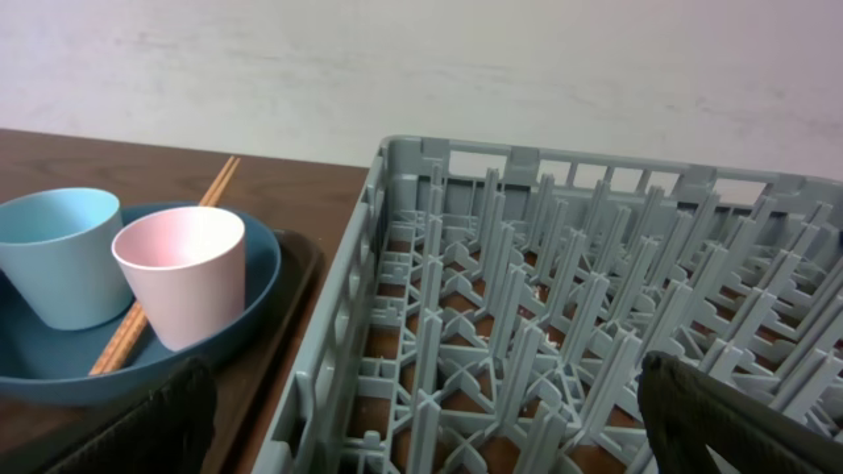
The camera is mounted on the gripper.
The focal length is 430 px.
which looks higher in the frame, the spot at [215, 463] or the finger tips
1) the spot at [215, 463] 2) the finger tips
2) the finger tips
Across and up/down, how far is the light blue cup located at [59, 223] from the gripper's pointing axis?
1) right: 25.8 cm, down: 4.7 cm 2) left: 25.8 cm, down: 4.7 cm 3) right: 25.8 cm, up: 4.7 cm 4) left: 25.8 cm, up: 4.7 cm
2) left: 25.8 cm, down: 4.7 cm
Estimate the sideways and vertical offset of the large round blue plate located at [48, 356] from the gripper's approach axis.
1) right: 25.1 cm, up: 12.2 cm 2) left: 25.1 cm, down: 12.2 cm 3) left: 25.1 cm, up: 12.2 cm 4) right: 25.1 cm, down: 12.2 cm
2) left: 25.1 cm, down: 12.2 cm
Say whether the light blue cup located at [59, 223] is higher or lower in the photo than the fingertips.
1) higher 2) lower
1) higher
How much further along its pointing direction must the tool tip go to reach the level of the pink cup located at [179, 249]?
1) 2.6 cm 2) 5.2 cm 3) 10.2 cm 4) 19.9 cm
4) 19.9 cm
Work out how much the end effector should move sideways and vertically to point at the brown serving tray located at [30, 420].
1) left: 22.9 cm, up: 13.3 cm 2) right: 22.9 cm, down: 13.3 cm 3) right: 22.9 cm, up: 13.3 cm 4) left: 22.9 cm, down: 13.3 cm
4) left: 22.9 cm, down: 13.3 cm
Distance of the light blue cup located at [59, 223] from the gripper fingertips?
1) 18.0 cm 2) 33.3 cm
2) 33.3 cm
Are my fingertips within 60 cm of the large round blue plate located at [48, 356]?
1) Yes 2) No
1) Yes
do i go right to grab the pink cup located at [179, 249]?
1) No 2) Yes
1) No
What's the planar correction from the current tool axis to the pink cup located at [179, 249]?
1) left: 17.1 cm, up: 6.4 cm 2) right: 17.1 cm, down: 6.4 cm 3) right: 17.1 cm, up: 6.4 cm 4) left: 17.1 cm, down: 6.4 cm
4) left: 17.1 cm, down: 6.4 cm
